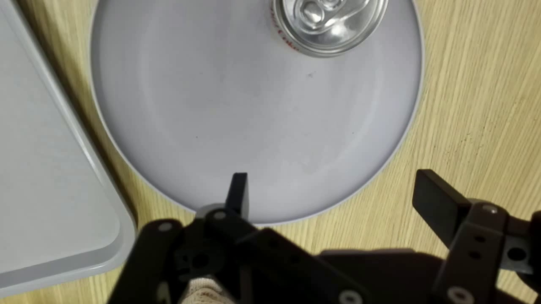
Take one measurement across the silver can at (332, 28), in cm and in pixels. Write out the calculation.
Real size ~ 4.8 cm
Opposite edges: (276, 28), (375, 28)
Size in the image = 375 - 276 = 99 px
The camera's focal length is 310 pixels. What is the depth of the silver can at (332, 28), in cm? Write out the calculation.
Depth = focal length * real size / size in the image = 310 * 4.8 / 99 = 15.0 cm
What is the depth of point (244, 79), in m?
0.26
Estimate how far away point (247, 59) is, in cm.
25.3
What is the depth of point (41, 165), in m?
0.28
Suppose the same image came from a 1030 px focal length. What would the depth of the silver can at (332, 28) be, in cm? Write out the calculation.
Depth = focal length * real size / size in the image = 1030 * 4.8 / 99 = 49.9 cm
